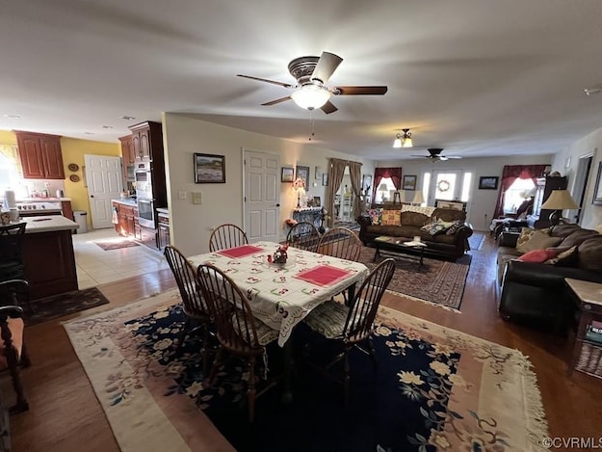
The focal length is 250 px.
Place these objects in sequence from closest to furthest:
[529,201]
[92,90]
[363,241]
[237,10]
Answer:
[237,10] → [92,90] → [363,241] → [529,201]

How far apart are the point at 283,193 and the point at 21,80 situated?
14.1 ft

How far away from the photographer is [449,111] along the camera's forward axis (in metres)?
3.31

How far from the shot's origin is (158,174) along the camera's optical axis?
4722 mm

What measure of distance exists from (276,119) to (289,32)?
232cm

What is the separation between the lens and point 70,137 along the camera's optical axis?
20.4ft

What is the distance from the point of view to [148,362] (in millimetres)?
1985

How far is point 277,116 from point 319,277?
2.80 meters

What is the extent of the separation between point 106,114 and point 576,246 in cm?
629

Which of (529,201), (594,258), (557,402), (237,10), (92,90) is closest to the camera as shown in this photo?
(237,10)

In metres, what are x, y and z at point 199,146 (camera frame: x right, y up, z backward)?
(-1.73, 1.35, -4.19)

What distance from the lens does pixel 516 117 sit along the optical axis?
3.49 m

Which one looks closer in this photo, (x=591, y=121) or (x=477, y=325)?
(x=477, y=325)

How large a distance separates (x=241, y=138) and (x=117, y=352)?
12.7 feet

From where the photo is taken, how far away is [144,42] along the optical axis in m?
1.80

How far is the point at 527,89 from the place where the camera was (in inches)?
98.8

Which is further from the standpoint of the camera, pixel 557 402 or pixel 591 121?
pixel 591 121

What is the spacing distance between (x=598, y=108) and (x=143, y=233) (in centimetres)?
762

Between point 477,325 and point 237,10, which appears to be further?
point 477,325

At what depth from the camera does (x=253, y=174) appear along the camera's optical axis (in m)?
5.12

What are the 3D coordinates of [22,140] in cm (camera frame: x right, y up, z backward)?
(-635, 196, -561)

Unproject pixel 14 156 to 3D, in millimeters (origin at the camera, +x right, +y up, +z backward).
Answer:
(-6597, 1602, -5670)

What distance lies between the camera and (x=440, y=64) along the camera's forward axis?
201 cm
